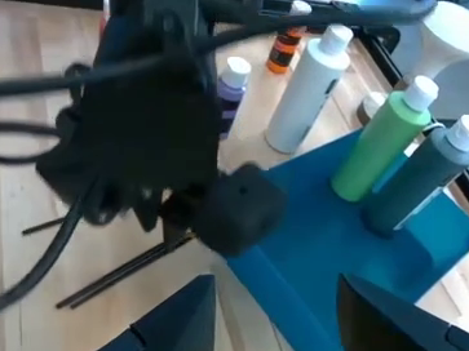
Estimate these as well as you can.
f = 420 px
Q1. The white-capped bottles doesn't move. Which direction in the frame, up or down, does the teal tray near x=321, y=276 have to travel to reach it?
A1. up

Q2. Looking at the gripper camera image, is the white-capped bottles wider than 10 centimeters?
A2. No

